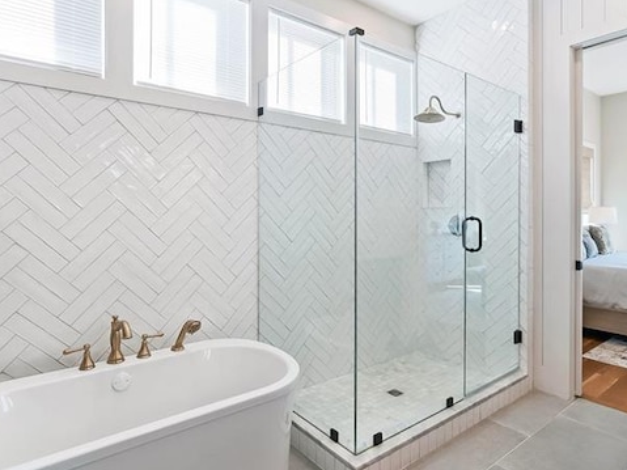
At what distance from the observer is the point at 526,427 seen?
2.40m

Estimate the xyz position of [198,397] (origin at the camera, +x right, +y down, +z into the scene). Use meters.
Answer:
(-0.62, 0.87, 2.19)

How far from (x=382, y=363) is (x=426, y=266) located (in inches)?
31.9

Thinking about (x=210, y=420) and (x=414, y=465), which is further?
(x=414, y=465)

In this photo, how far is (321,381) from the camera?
9.18 ft

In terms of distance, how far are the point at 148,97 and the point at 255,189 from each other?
0.83 metres

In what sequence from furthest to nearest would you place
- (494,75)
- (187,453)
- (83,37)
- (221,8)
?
(494,75), (221,8), (83,37), (187,453)

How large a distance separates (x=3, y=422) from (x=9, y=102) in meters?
1.39

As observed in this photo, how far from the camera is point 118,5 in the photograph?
2.12 m

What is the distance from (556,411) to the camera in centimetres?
258

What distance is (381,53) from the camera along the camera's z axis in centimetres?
336

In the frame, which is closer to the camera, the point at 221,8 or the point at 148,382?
the point at 148,382

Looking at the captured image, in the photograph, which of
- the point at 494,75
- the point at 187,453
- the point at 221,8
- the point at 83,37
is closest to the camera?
the point at 187,453

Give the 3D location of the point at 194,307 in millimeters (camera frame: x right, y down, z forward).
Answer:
(-707, 428, 2417)

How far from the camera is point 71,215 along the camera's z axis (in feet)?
6.65

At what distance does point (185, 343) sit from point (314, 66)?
203 centimetres

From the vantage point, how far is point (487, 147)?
2924 mm

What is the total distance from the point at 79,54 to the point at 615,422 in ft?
12.2

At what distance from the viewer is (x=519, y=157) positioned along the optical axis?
290 centimetres

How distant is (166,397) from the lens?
6.93 ft

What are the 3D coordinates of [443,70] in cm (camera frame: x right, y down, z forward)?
(101, -128, 304)

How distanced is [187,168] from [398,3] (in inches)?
87.7

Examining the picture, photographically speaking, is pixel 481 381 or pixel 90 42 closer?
pixel 90 42
